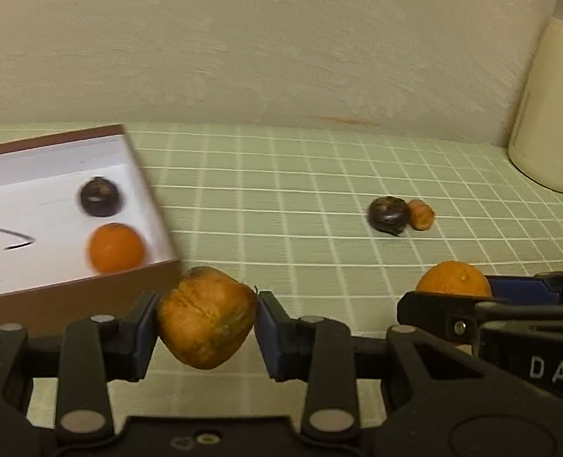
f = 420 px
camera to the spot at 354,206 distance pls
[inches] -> Roughly 15.6 inches.
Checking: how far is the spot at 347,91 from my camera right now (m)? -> The depth is 0.518 metres.
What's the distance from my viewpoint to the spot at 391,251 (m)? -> 0.347 metres or so.
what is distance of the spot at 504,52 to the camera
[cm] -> Somewhere near 49.8 centimetres.
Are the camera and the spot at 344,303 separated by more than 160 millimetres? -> yes
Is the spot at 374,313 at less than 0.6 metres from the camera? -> yes
